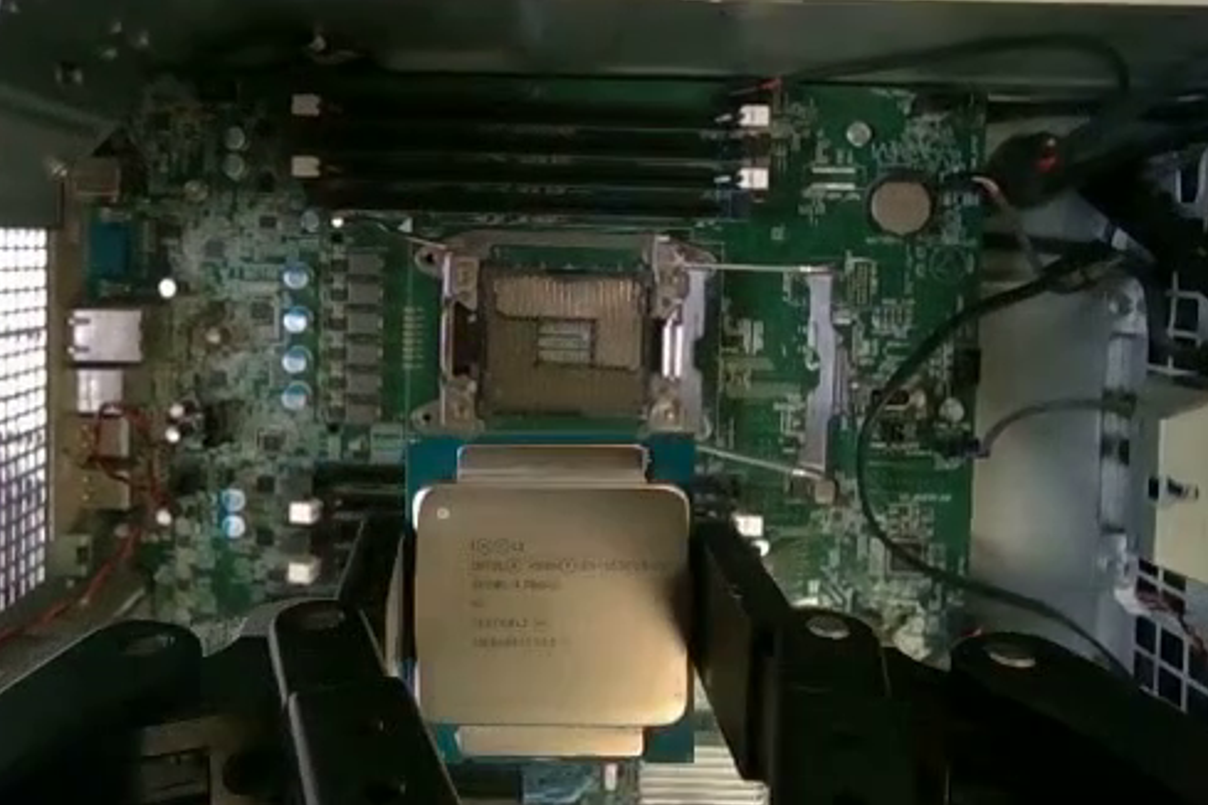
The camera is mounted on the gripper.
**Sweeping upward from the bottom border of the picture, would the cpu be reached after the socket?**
No.

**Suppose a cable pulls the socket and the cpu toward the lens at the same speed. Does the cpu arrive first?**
Yes.

